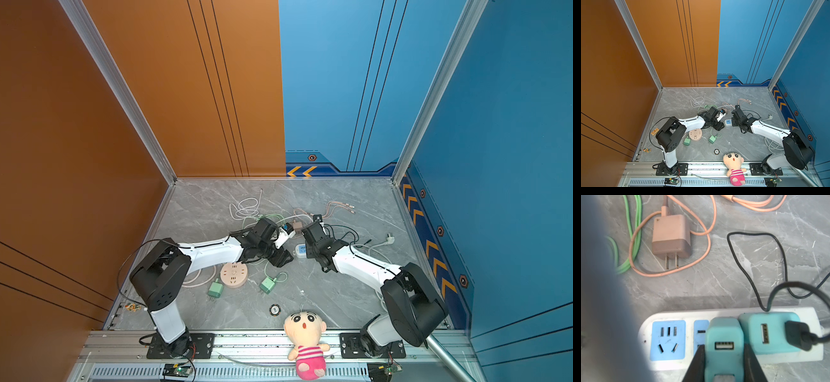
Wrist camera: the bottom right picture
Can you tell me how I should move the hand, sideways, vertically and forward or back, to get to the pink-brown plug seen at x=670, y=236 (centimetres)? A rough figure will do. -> Left 7 cm, then up 6 cm, then forward 10 cm.
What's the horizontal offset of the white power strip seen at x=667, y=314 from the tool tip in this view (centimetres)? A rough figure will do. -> Left 6 cm.
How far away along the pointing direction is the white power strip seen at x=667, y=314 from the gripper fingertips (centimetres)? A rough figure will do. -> 5 cm.
